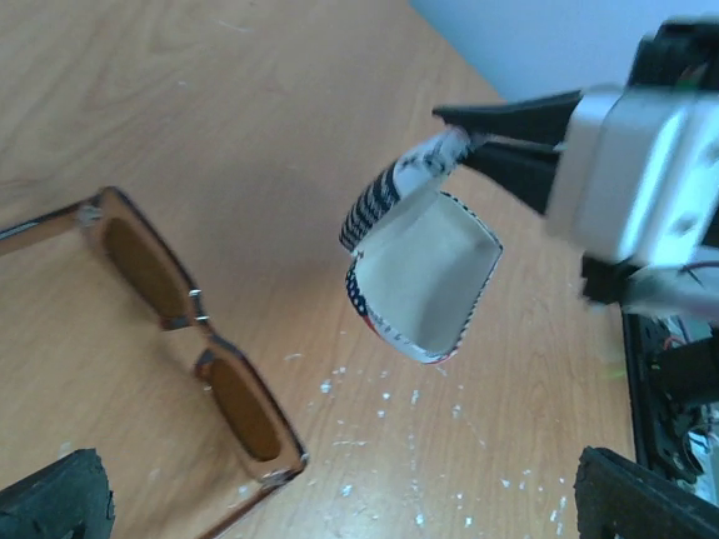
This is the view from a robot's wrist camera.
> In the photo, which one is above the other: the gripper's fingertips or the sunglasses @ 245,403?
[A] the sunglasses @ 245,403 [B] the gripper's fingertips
A
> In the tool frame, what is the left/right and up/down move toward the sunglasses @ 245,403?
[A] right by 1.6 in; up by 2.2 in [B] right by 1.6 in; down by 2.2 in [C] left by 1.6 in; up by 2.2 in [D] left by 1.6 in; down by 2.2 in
D
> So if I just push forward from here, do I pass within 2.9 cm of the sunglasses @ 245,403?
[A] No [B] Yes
A
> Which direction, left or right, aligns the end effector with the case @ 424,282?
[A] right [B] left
A
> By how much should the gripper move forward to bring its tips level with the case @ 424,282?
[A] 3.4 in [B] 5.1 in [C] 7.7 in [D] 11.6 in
B
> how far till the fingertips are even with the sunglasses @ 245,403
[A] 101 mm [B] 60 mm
A
